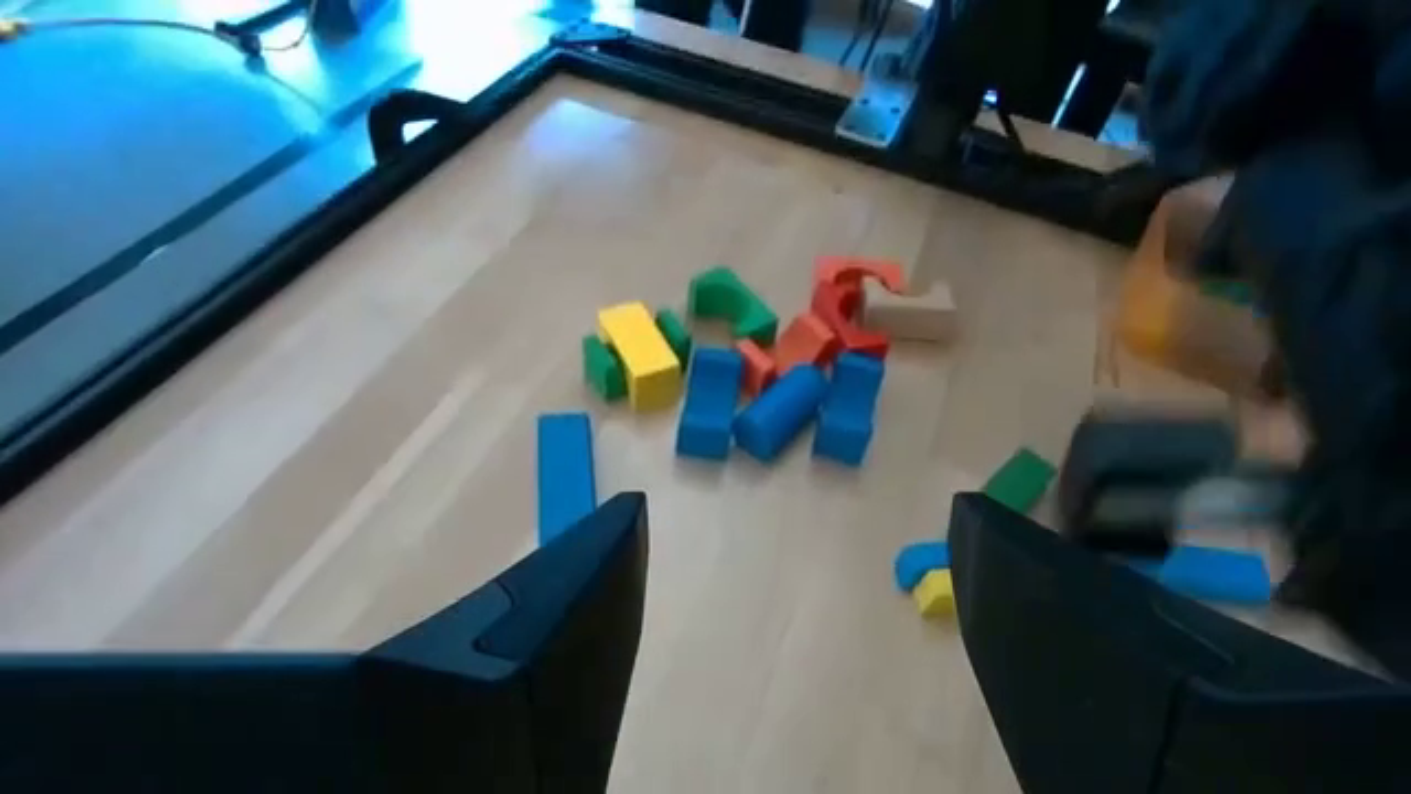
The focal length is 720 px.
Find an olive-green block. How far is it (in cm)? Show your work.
Position in the image: (722, 298)
Edge pixels: (691, 282), (778, 326)
Apparent size = √((778 − 691)² + (326 − 282)²) = 97 px
Actual size ≈ 6.6 cm
Depth = focal length × actual size ÷ apparent size = 720 × 6.6 ÷ 97 = 49.0 cm
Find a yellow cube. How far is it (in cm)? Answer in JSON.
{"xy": [933, 594], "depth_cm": 35.2}
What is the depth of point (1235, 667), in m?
0.057
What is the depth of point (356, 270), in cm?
48.6
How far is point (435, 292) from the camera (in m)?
0.480
